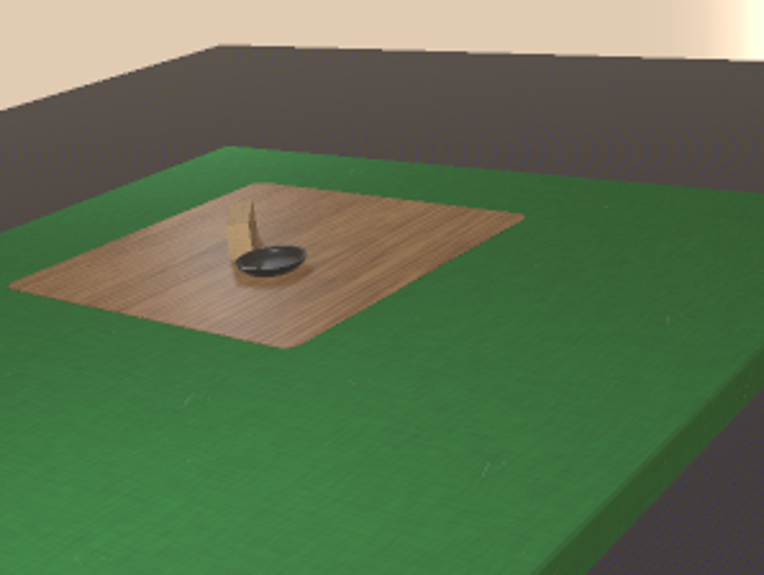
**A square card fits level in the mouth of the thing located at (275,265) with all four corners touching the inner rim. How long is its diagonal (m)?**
0.053 m

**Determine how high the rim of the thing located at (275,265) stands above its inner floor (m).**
0.007 m

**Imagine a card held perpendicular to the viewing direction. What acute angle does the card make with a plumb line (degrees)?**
20 degrees

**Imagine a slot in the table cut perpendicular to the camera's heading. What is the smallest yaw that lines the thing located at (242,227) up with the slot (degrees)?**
88 degrees

